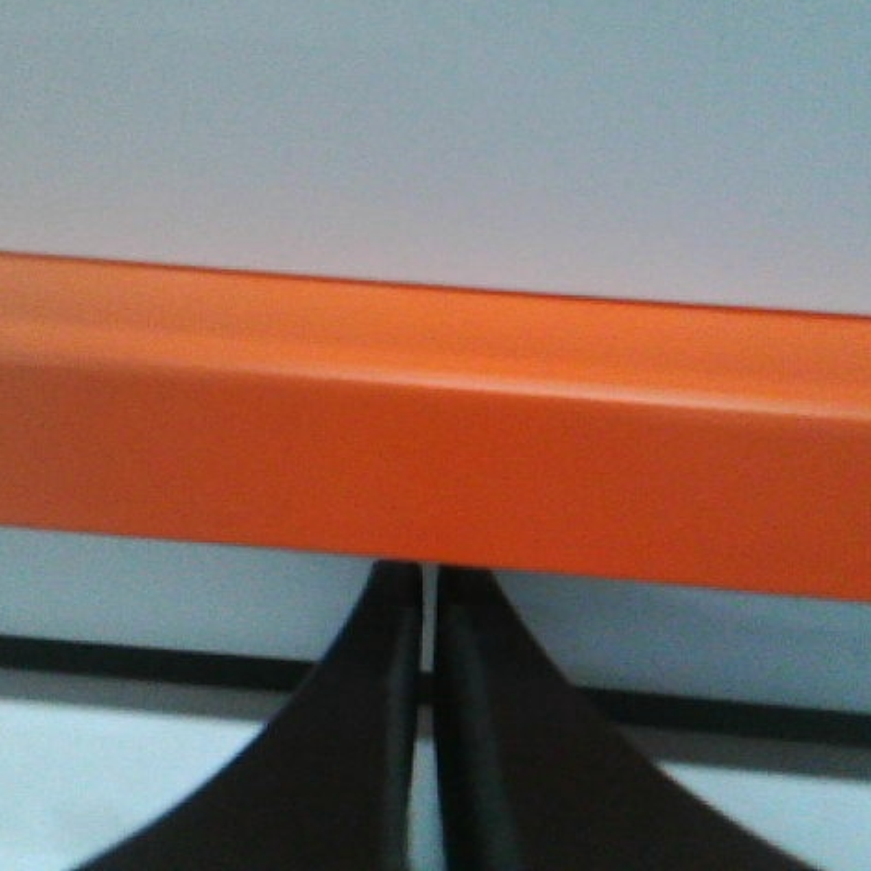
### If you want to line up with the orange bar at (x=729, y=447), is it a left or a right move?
right

